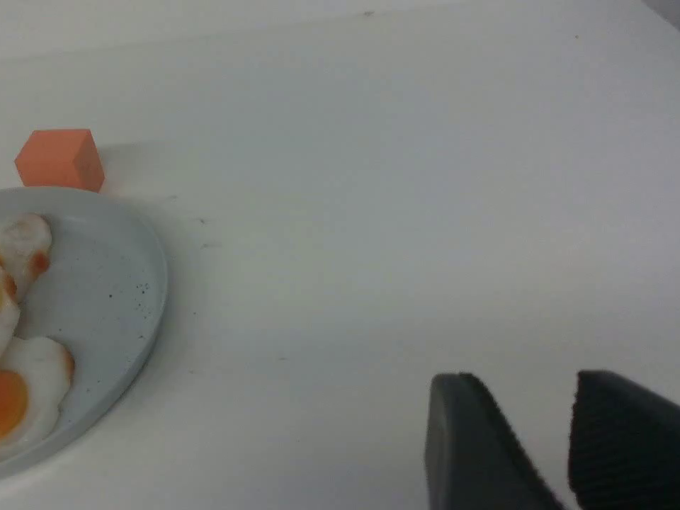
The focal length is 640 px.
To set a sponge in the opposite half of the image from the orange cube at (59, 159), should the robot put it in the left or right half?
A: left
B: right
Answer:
B: right
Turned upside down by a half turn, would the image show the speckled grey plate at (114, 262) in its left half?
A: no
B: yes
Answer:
A: no
